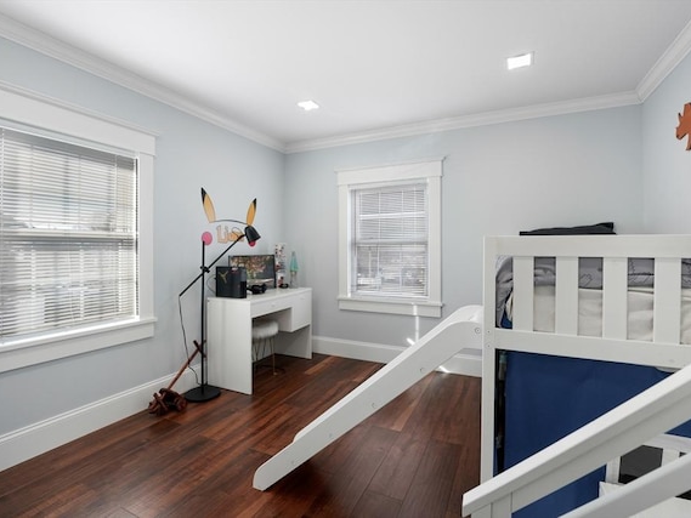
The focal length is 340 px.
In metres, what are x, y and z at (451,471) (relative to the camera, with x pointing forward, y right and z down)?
(1.91, 0.59, 1.18)

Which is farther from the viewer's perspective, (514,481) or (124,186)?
(124,186)

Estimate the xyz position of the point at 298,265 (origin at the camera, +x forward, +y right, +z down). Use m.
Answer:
(4.19, -0.58, 0.07)

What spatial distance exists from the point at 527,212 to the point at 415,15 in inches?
79.7

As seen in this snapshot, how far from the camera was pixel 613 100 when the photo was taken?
2.84 meters

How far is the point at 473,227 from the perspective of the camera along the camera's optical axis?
3333 mm

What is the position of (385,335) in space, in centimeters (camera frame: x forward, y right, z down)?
(374, 44, 83)

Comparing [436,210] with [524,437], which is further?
[436,210]

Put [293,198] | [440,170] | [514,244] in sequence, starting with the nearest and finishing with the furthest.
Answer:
[514,244] < [440,170] < [293,198]

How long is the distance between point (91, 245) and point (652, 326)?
10.0ft

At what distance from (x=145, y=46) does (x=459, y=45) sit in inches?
78.3

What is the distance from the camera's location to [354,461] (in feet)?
6.61

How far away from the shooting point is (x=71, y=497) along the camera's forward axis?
170 cm

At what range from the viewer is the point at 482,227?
10.8 feet

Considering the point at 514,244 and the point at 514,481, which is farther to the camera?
the point at 514,244

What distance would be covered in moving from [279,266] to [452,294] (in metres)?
1.90

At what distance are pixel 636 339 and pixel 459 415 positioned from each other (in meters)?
1.60

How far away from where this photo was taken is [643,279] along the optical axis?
123 cm

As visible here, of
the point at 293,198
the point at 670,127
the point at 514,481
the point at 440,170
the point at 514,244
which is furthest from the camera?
the point at 293,198

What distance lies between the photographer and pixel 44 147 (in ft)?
6.89

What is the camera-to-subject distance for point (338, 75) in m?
2.55

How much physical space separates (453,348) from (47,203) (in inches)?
98.8

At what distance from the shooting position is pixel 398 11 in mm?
1855
